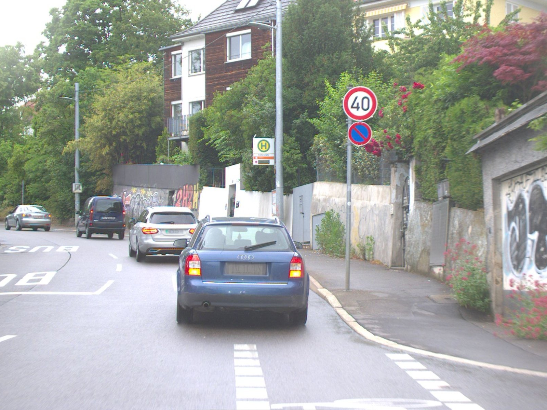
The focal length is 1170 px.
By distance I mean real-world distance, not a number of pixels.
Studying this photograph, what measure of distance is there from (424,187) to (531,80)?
466cm

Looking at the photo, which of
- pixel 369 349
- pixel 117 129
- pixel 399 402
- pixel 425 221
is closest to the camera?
pixel 399 402

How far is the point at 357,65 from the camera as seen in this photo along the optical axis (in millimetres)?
39464

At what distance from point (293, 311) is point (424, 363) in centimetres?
289

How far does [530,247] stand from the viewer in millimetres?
16881

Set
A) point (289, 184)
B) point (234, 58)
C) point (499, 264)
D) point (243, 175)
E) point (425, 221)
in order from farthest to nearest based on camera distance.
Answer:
point (234, 58) → point (243, 175) → point (289, 184) → point (425, 221) → point (499, 264)

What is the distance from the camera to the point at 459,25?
5043 centimetres

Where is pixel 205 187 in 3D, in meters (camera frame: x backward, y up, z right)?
(-54.13, 0.80, -3.15)

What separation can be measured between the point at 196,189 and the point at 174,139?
11171 millimetres

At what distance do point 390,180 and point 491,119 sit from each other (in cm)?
880

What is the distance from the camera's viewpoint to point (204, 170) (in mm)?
54342

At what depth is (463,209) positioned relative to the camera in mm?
21516

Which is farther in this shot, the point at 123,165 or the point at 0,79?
the point at 123,165

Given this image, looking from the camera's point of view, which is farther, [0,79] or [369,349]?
[0,79]

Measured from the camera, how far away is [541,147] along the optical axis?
15726 millimetres

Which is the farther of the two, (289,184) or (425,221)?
(289,184)

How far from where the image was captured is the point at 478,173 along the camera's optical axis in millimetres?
20686

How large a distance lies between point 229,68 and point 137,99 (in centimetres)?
774

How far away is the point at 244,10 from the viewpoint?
213ft

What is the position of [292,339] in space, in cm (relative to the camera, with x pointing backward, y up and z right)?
(-1418, -161, 23)

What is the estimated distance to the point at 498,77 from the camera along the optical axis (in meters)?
22.0

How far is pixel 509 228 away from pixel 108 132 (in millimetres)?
51267

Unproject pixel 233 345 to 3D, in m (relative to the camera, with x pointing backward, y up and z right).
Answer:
(-13.38, -1.59, -0.46)
